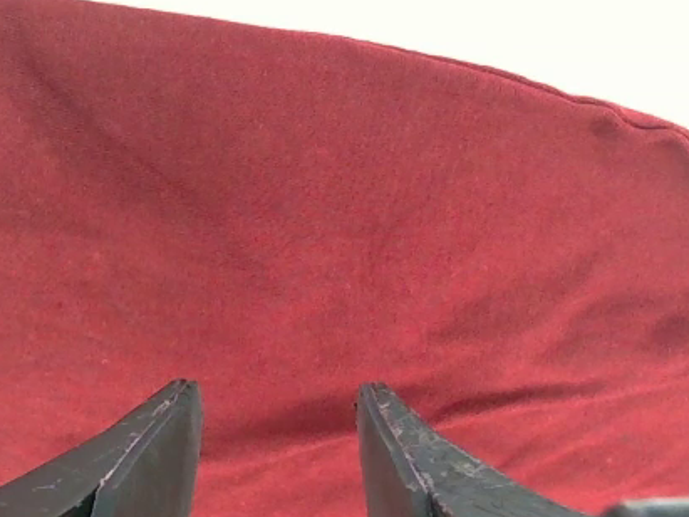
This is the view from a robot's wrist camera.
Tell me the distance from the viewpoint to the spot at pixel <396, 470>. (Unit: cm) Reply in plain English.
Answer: 11.0 centimetres or so.
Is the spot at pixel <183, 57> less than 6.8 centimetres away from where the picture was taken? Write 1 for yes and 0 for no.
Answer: 0
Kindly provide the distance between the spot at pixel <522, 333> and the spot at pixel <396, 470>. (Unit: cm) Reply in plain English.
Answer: Straight line: 9.2 centimetres.
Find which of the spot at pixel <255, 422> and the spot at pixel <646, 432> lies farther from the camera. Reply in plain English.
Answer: The spot at pixel <646, 432> is deeper.
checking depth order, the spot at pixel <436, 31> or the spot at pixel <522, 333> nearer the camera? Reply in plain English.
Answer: Looks like the spot at pixel <436, 31>.
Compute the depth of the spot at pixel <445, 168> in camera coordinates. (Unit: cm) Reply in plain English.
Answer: The camera is 16.9 centimetres from the spot at pixel <445, 168>.
